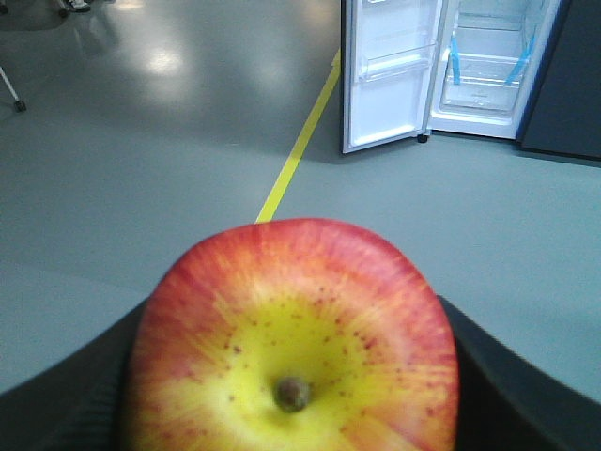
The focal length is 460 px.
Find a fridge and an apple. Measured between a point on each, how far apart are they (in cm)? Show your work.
Fridge: pixel (430, 65), depth ~ 173.5 cm
Apple: pixel (293, 334), depth ~ 8.7 cm
Gap in the image plane ~ 75.1 cm
Depth gap = 173.5 - 8.7 = 164.8 cm
Total distance = sqrt(gap in the image plane**2 + depth gap**2) = sqrt(75.1**2 + 164.8**2) = 181.1 cm
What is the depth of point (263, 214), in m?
1.763
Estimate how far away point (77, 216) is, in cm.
183.0
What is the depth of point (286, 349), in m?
0.087
